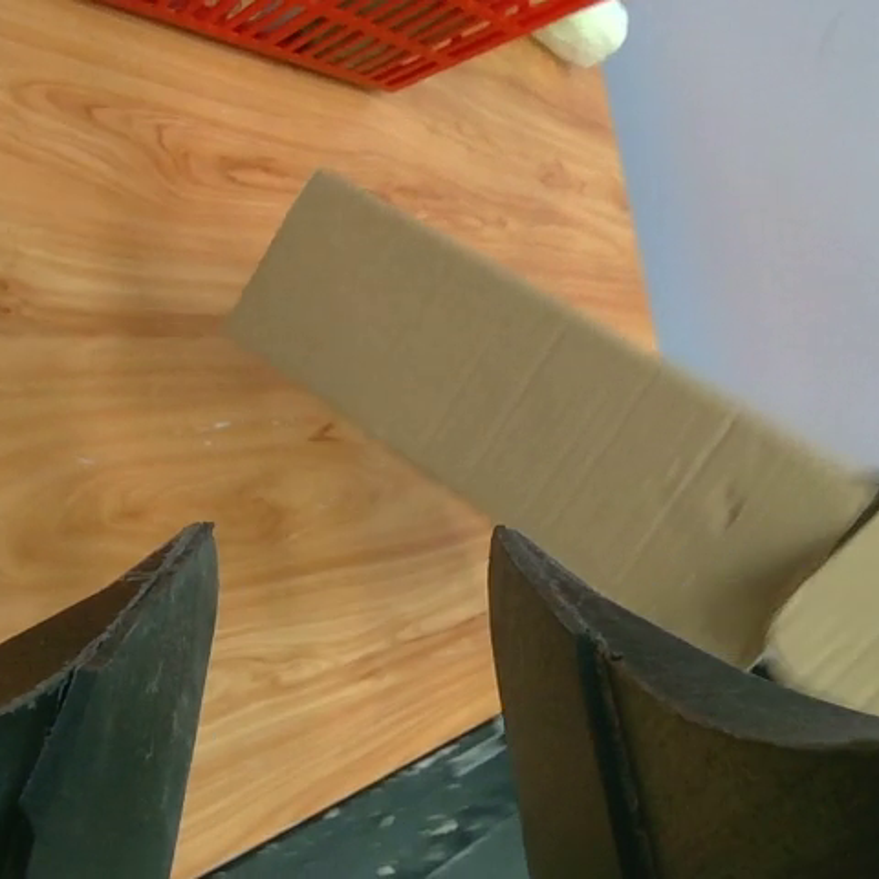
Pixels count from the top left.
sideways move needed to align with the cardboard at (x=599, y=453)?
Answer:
right by 6.6 centimetres
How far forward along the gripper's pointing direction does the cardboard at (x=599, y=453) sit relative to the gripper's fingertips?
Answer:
5.2 centimetres
